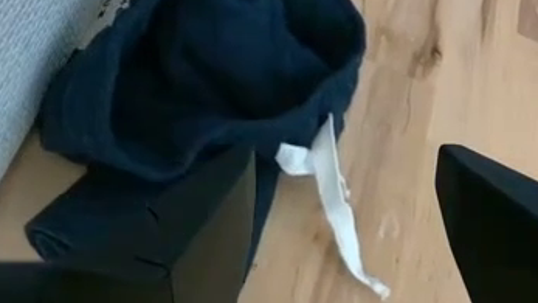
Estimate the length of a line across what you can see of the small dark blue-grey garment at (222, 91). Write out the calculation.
Real span: about 9.8 cm
Edge pixels: (104, 29), (310, 138)
Span in the image = sqrt((310 - 104)^2 + (138 - 29)^2) = 233 px
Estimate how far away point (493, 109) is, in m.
0.293
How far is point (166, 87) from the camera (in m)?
0.237
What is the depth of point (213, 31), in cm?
23.8
